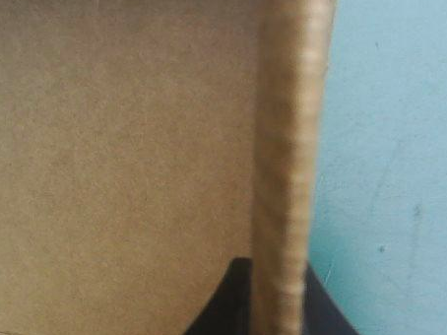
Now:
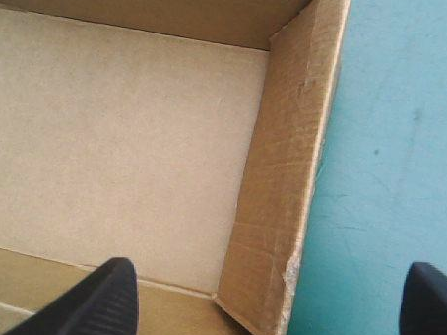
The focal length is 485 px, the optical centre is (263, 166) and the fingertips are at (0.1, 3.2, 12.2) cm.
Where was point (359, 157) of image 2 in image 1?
[366, 255]
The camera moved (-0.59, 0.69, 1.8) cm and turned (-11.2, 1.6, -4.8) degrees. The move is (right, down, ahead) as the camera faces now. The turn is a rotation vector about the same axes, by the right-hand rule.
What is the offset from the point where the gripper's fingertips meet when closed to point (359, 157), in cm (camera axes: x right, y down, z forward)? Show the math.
In image 1: (366, 255)
Lens distortion: small, but the shift is too small to rely on once the turn is undone
Depth by eye ≈ 33.1 cm
Right of the camera = (x − centre x) × depth / focal length = (359 − 263) × 33.1 / 485 = 6.6 cm
Down from the camera = (y − centre y) × depth / focal length = (157 − 166) × 33.1 / 485 = -0.6 cm
From the fingertips = (right, down, depth) − fingertips = (6.6, -0.6, 33.1) − (0.1, 3.2, 12.2) = (6.5, -3.8, 20.9) cm
Between the fingers? no
